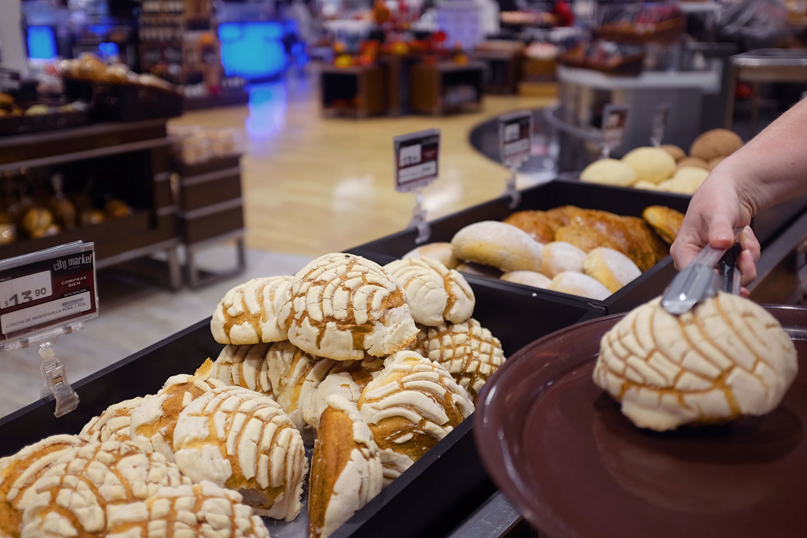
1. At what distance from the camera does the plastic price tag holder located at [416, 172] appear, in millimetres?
1190 millimetres.
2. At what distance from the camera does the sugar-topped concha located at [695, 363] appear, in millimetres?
621 millimetres.
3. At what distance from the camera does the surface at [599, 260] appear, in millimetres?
1031 millimetres.
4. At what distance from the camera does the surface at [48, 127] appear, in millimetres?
1702 millimetres.
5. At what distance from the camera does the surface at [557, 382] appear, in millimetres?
658 millimetres.
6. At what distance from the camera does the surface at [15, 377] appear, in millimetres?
1539 millimetres.
